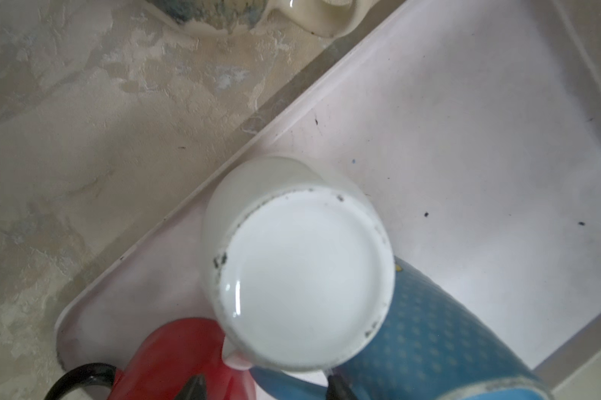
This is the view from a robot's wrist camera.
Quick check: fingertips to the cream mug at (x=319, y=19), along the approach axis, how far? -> 0.114 meters.
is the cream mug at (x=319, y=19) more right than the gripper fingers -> yep
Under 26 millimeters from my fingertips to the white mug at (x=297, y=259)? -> nope
